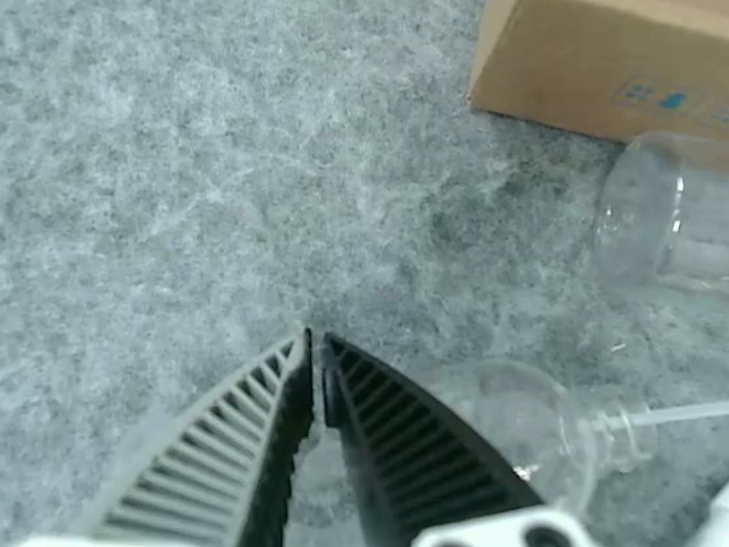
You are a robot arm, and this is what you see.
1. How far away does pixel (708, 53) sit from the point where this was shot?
approx. 15.4 cm
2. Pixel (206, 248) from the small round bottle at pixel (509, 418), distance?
approx. 9.1 cm
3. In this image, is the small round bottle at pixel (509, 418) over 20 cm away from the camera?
no
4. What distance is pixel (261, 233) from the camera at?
approx. 16.0 cm
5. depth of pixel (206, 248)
approx. 15.9 cm
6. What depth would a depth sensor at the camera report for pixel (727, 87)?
approx. 15.9 cm
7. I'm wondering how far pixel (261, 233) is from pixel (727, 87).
approx. 13.1 cm
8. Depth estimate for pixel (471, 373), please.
approx. 15.4 cm
